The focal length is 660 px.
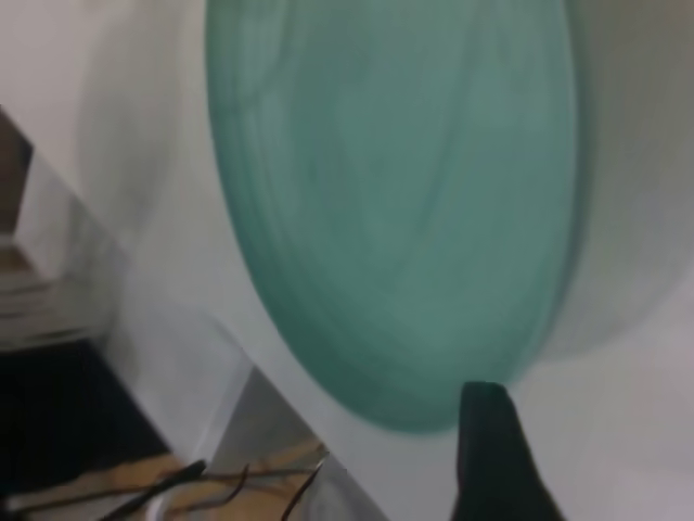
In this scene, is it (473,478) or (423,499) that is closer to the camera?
(473,478)

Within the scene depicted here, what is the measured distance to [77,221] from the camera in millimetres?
1152

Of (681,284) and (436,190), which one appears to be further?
(436,190)

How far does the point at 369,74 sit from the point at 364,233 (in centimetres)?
8.1

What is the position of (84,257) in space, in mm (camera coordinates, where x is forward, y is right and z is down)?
(1151, -445, -14)

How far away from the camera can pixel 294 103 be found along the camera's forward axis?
369 millimetres

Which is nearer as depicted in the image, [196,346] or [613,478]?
[613,478]

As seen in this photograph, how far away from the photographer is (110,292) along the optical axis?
1109 millimetres

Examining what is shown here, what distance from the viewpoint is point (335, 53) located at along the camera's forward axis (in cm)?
35.1

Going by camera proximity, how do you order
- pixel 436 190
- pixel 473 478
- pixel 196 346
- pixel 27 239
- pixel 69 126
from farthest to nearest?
pixel 27 239, pixel 196 346, pixel 69 126, pixel 436 190, pixel 473 478

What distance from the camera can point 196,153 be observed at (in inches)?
17.34

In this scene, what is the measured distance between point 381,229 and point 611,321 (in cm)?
12.0

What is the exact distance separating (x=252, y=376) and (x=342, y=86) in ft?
2.06

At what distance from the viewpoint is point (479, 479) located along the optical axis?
0.09 m

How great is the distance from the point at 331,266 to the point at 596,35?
16.8 centimetres

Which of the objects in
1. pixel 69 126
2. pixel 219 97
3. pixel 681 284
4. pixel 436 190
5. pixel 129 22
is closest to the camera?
pixel 681 284

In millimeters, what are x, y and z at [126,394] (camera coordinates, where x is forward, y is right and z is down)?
(1113, -360, 216)

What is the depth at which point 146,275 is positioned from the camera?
488 millimetres

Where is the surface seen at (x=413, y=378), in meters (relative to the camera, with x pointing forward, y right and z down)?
(0.321, 0.035, 0.055)

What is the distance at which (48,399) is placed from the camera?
3.378ft

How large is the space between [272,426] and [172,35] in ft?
2.36

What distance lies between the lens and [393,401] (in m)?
0.32

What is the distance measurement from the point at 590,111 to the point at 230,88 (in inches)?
7.73
